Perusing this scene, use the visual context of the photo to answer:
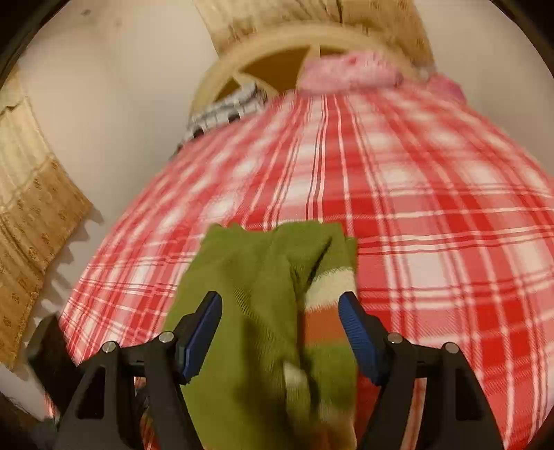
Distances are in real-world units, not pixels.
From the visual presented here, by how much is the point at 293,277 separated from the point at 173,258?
27.2 centimetres

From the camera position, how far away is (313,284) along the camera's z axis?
20.8 cm

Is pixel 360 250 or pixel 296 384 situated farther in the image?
pixel 360 250

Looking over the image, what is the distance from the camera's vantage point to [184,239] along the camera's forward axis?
39.8 centimetres

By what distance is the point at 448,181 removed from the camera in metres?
0.245

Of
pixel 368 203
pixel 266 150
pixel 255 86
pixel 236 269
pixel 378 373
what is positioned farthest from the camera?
pixel 255 86

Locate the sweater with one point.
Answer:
(249, 312)

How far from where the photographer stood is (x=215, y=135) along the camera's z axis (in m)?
1.034

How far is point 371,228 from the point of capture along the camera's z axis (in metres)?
0.250

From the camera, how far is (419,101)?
52.2 cm

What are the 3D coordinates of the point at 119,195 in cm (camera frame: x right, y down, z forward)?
(-142.5, -38.5, 147.5)

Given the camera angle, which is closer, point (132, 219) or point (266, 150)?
point (266, 150)

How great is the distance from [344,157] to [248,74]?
1.358 metres

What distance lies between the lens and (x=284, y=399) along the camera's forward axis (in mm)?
131

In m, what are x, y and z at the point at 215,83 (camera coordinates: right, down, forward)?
(-0.496, -1.206, 1.278)

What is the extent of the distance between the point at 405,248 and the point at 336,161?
0.799ft

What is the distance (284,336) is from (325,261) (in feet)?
0.301

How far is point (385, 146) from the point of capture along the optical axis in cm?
37.1
